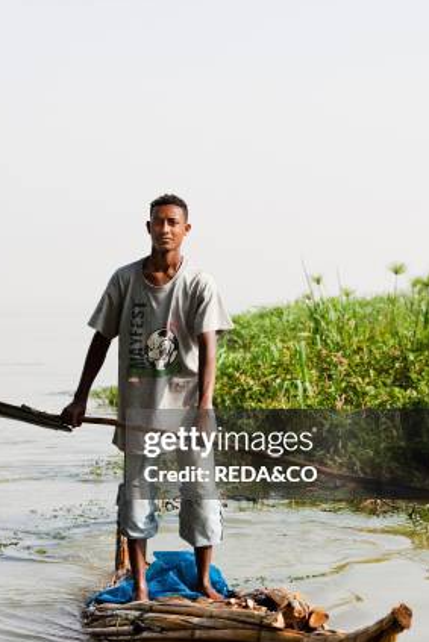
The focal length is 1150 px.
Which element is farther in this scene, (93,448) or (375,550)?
(93,448)

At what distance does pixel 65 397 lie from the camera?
50.1 ft

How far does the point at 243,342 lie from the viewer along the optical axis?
12849mm

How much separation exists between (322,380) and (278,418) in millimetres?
738

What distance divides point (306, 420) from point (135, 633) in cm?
411

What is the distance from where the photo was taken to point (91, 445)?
11.4 m

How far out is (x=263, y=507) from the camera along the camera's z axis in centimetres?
791

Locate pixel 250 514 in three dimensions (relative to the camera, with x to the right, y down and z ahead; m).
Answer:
(0.24, 1.29, 7.73)

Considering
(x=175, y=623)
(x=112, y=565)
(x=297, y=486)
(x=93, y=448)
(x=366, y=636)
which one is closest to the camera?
(x=366, y=636)

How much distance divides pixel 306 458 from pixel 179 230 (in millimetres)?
3846

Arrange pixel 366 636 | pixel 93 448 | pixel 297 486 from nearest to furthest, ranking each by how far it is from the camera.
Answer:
pixel 366 636
pixel 297 486
pixel 93 448

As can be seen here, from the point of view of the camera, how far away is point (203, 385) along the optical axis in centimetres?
451

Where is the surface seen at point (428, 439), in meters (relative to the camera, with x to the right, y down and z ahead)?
(1.44, 0.80, 7.77)

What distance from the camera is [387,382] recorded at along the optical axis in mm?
8773

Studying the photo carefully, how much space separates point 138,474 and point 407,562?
7.42 ft

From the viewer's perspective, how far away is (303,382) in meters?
8.72

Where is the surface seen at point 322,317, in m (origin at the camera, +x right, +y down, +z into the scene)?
(0.96, -0.03, 10.24)

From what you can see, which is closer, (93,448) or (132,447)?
(132,447)

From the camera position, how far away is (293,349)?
33.1ft

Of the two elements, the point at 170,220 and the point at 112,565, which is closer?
the point at 170,220

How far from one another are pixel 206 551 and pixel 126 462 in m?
0.48

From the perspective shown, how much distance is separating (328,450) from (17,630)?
127 inches

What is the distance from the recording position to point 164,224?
14.6 ft
